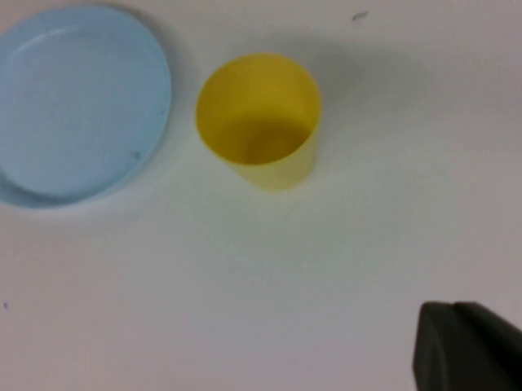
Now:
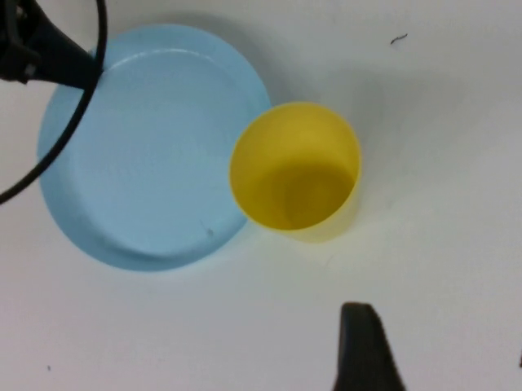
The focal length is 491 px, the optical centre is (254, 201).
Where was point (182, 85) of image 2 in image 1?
[149, 35]
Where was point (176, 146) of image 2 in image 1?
[140, 94]
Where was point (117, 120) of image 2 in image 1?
[81, 66]
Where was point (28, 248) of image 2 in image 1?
out of view
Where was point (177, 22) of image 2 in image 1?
out of view
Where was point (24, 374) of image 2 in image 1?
out of view
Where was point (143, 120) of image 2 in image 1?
[108, 67]
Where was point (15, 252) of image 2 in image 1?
out of view
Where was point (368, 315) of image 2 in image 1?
on the gripper
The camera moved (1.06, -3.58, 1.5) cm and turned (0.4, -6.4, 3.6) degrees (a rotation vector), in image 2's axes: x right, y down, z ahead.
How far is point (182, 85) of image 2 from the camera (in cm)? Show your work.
Match in image 1: (149, 35)
Lens distortion: small
Corrected for the turn = (149, 35) rotated by (-0.4, 6.4, -3.6) degrees = (196, 47)
Disparity in y = 47 - 85 = -38 px
Pixels from centre = 47 - 201 = -154 px
Depth = (focal length × move down - pixels from centre × move ahead) / disparity = (491 × (-3.58) - (-154) × 1.5) / (-38) = (-1757.78 - (-231)) / (-38) = -1526.78 / (-38) = 40.2 cm
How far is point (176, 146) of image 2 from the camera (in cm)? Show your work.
Match in image 1: (140, 94)
Lens distortion: small
Corrected for the turn = (140, 94) rotated by (-0.4, 6.4, -3.6) degrees = (190, 105)
Disparity in y = 105 - 146 = -41 px
Pixels from centre = 105 - 201 = -96 px
Depth = (focal length × move down - pixels from centre × move ahead) / disparity = (491 × (-3.58) - (-96) × 1.5) / (-41) = (-1757.78 - (-144)) / (-41) = -1613.78 / (-41) = 39.4 cm
